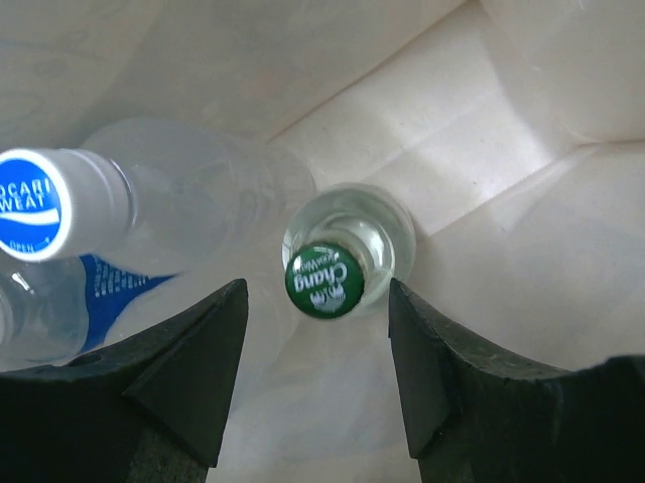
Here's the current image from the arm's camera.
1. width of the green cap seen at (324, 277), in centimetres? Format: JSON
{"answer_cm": 2.6}
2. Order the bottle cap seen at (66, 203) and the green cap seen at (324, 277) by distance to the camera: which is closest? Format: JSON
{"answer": "bottle cap"}
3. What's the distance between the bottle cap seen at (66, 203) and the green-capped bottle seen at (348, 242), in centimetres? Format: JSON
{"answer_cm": 8.2}
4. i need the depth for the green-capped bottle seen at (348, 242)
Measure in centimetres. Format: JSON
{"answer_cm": 13.6}
